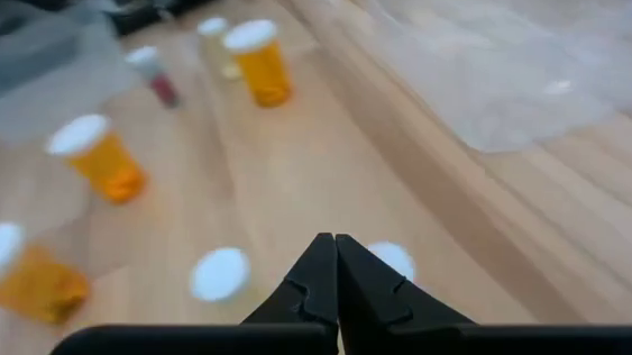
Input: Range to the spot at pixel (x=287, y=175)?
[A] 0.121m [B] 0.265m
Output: B
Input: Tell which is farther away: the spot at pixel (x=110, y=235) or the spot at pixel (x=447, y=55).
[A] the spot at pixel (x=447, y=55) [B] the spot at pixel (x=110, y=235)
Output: A
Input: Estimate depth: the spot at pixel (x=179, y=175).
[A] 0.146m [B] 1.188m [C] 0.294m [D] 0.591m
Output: C
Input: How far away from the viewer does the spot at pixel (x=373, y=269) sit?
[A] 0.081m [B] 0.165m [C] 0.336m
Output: A
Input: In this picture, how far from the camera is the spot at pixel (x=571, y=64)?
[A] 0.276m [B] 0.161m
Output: A
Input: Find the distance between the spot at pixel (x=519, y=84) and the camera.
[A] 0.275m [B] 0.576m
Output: A
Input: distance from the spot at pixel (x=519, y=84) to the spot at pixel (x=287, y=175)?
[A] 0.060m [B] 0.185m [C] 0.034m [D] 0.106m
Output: B
